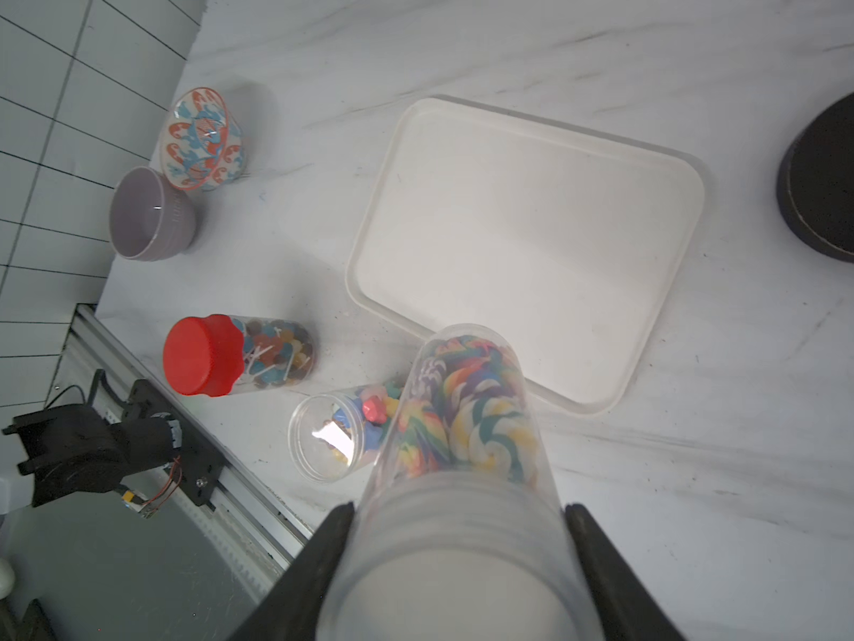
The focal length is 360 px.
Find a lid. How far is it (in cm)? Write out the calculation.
Position in the image: (203, 359)
Endpoints: (162, 356), (242, 355)
Size in the image = √((242 - 162)² + (356 - 355)²) = 80 px
Actual size ≈ 7.0 cm
Distance from the camera = focal length × actual size / size in the image = 360 × 7.0 / 80 = 31.5 cm
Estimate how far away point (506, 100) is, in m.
0.365
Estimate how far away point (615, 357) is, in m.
0.316
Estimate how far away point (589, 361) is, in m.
0.323
